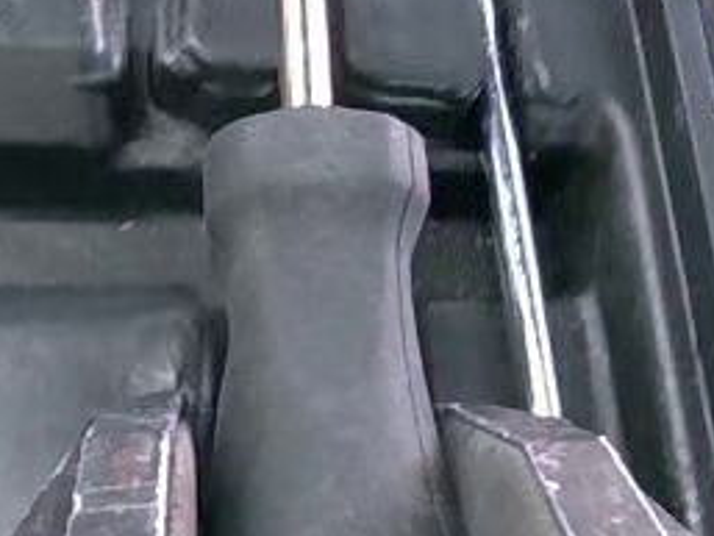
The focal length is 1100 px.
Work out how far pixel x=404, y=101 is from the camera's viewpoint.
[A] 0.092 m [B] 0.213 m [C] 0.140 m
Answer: [C] 0.140 m
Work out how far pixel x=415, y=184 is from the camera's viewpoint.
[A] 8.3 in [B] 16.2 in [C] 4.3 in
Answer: [C] 4.3 in
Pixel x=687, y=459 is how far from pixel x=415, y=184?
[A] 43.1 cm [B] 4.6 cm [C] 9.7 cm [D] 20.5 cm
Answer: [B] 4.6 cm
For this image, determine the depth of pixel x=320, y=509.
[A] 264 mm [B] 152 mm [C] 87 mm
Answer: [C] 87 mm
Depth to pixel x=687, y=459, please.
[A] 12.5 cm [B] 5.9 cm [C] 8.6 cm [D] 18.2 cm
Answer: [A] 12.5 cm
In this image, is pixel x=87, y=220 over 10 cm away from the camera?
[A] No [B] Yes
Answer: [B] Yes
